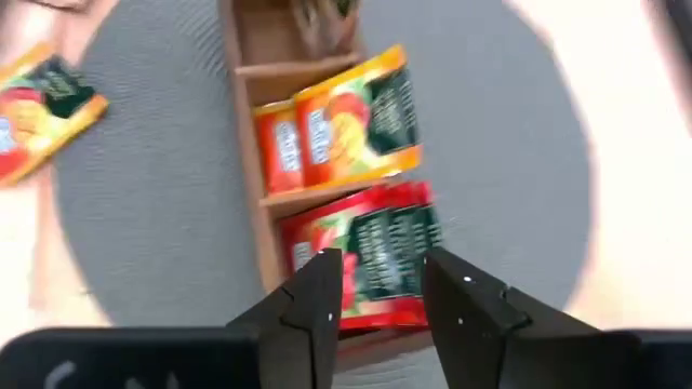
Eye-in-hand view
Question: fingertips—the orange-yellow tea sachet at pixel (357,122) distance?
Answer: Roughly 0.097 m

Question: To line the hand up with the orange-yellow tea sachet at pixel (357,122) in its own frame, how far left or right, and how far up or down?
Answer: Left 0.006 m, then up 0.027 m

